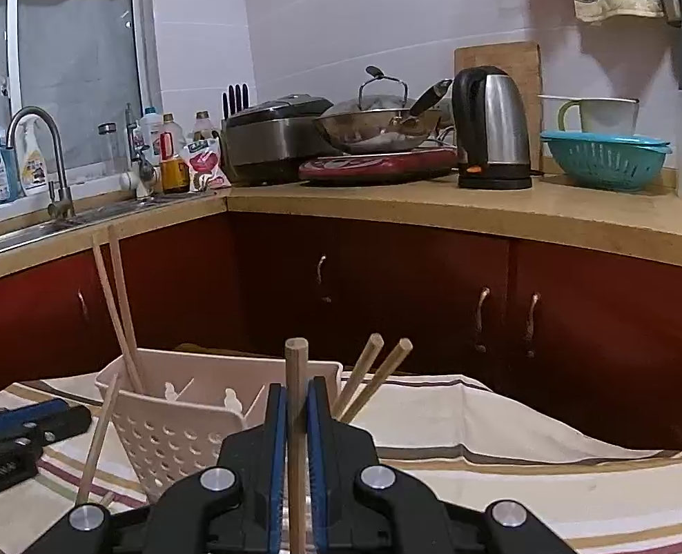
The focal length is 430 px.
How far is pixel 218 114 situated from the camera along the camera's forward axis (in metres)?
1.362

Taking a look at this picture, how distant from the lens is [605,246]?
0.465 meters

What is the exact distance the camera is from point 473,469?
1.173 feet

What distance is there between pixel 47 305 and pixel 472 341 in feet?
2.703

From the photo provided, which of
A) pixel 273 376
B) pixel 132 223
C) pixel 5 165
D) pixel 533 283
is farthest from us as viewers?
pixel 5 165

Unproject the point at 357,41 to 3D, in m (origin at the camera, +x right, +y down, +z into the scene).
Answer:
(0.073, -0.800, 1.282)

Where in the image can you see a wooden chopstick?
(297, 488)

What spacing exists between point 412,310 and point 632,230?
1.310ft

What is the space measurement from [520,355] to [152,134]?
1.282m

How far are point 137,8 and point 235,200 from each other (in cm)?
113.3

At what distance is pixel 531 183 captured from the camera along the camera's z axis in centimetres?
74.7

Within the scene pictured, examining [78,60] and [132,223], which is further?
[78,60]

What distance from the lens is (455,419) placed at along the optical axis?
0.450 metres

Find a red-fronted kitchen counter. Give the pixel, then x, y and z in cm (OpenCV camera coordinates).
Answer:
(501, 219), at (22.6, -8.2, 56.3)

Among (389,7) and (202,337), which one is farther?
(389,7)

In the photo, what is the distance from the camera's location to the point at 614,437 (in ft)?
1.682

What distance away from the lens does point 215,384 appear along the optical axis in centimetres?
32.0

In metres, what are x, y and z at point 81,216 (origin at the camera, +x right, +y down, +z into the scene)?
(-0.743, -0.183, 1.049)

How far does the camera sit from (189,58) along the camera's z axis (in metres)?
1.444
